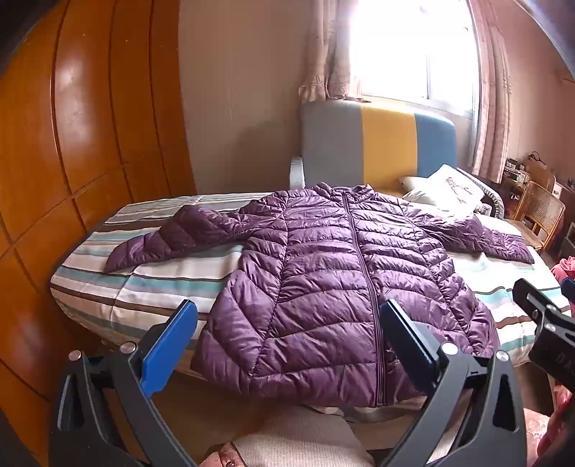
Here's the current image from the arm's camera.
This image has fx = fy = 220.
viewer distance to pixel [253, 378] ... 0.22 m
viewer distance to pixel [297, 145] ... 1.51 m
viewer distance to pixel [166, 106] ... 1.18 m
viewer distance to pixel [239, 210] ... 0.59 m
